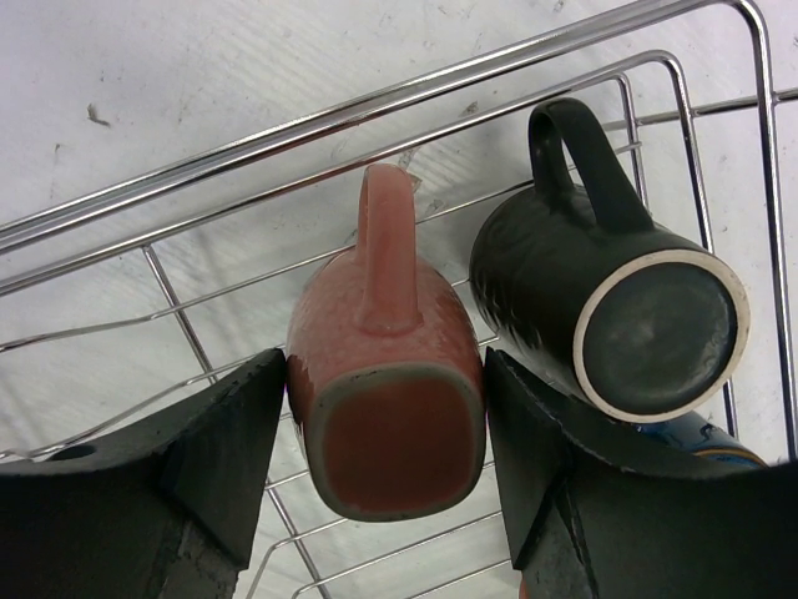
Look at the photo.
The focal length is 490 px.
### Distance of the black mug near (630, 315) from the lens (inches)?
approximately 4.8 inches

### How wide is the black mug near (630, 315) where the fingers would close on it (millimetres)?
approximately 54 millimetres

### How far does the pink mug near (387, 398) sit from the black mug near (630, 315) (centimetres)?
approximately 6.5 centimetres

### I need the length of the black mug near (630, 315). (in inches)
approximately 3.7 inches

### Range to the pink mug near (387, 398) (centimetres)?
approximately 11.1 centimetres

